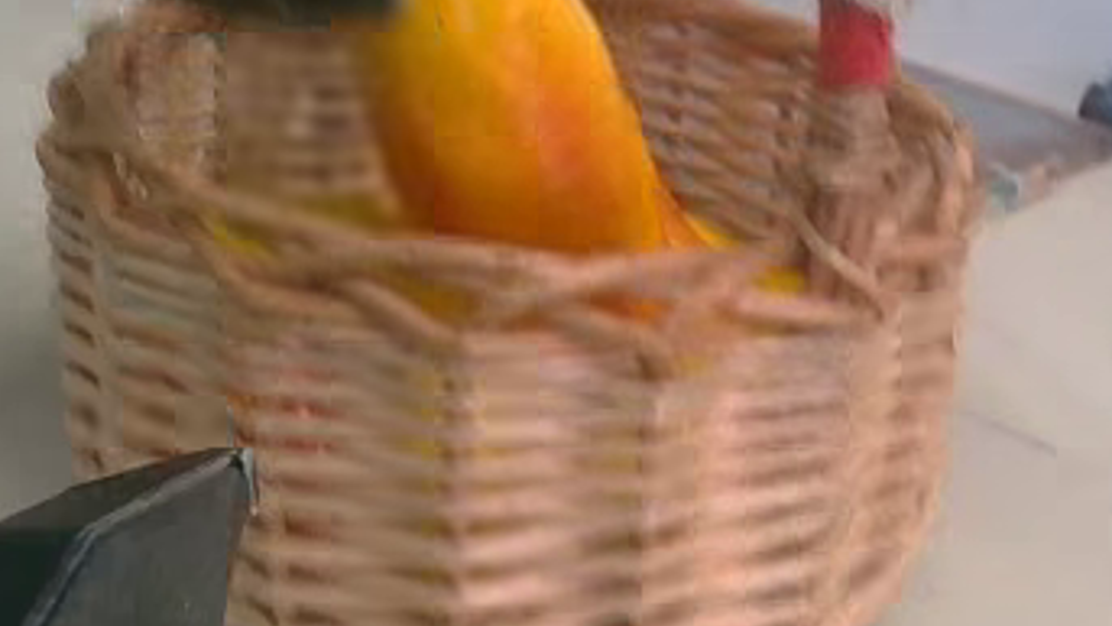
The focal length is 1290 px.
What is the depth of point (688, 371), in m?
0.202
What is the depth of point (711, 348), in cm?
20.2
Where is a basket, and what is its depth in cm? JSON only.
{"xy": [594, 501], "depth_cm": 21.0}
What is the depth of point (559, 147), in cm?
24.6
